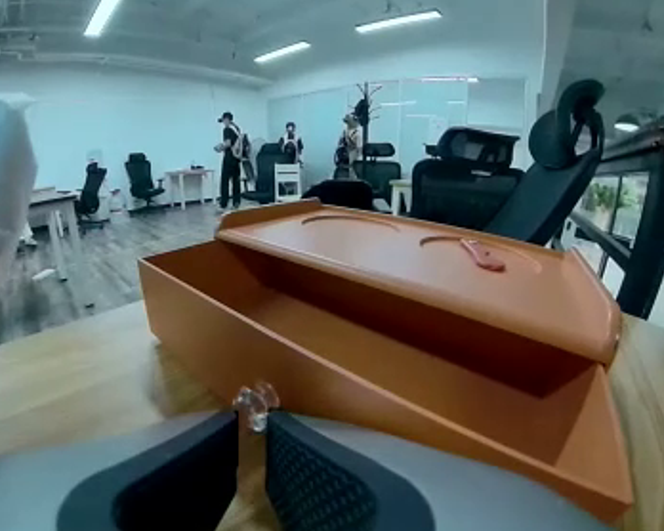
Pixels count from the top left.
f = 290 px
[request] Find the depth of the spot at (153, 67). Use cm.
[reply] Approximately 401.9 cm.
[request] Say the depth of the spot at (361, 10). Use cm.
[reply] Somewhere near 424.9 cm.
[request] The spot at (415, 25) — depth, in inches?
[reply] I'd estimate 165.0 in.
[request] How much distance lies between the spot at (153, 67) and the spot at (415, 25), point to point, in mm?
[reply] Somewhere around 4676 mm.
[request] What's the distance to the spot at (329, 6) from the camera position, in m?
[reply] Depth: 4.154 m.
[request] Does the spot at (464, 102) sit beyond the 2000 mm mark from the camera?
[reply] yes
